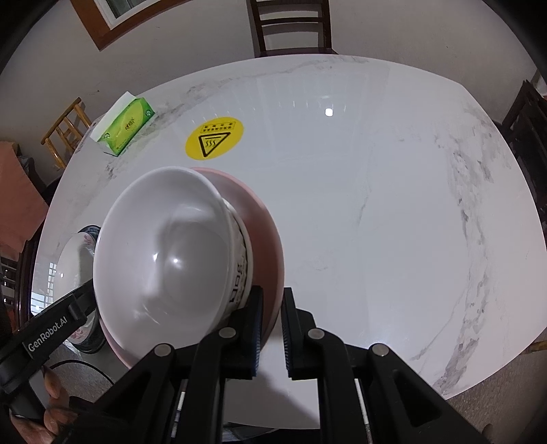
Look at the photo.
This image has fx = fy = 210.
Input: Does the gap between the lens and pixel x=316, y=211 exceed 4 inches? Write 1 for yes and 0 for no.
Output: 1
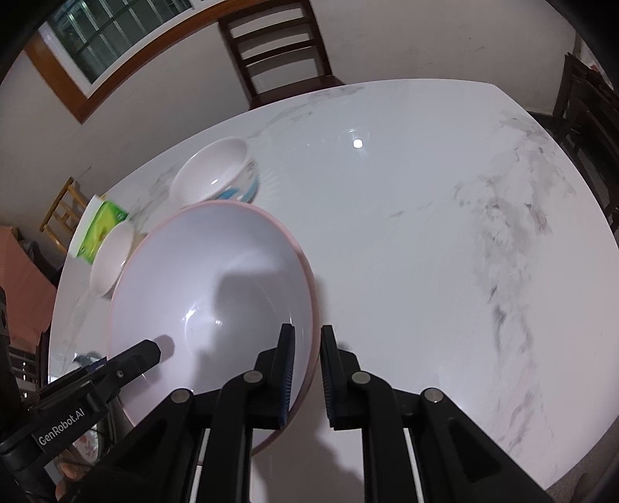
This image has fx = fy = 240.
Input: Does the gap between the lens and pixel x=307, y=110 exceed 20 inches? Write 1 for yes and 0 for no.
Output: 0
